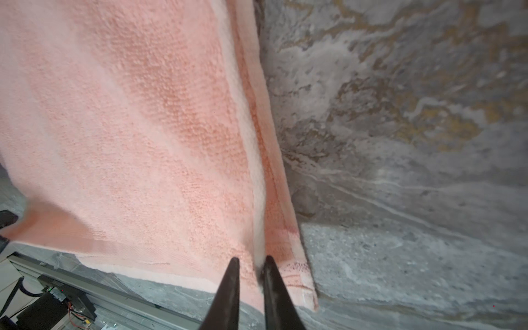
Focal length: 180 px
how far left-right is the pink towel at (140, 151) relative to the hand
(in m)

Just about 0.062 metres to the left.

Would the hand remain short of the pink towel following a 0.02 metres forward move along its axis?

Yes

Up or down from the gripper's aim in the wrist cam: how far to the pink towel, in m?

Approximately 0.045 metres up.

